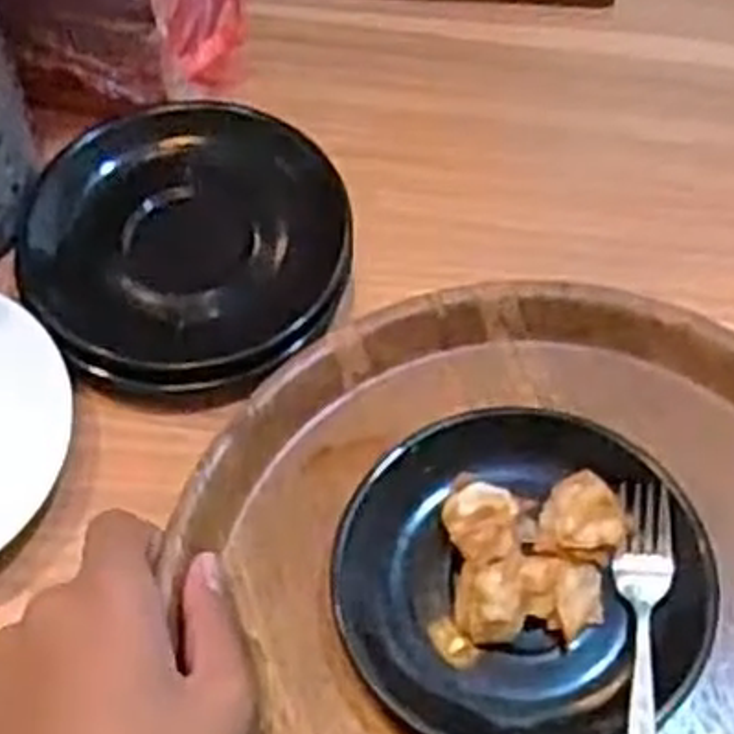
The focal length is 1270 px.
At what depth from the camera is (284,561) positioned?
0.495m

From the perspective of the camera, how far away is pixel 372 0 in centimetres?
65.1

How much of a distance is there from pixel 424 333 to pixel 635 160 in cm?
17.0

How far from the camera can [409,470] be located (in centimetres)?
48.7

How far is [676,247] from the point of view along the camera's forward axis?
0.612 metres

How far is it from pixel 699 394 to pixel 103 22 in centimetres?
30.6

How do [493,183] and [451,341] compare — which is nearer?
[451,341]

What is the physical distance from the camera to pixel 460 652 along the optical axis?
0.461 m

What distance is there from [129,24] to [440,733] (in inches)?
13.05

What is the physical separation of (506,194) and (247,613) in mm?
257

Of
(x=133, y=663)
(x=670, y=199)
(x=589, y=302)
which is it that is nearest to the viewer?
(x=133, y=663)

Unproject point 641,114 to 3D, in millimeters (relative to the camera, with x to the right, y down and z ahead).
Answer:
(138, -126, 644)

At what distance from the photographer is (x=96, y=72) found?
583mm

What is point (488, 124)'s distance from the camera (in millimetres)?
642

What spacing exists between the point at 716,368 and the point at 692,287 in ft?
0.236

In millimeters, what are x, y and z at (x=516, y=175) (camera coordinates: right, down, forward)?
(74, -94, 632)

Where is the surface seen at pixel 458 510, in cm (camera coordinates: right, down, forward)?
(3.5, 5.5, 47.9)

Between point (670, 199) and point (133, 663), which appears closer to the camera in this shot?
point (133, 663)

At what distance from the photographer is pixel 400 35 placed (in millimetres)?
648

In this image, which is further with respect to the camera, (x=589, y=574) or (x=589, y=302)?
(x=589, y=302)

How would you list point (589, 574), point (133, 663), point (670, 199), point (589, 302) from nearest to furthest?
point (133, 663)
point (589, 574)
point (589, 302)
point (670, 199)

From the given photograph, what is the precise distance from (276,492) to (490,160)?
220mm

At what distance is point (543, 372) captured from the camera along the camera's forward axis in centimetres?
53.3
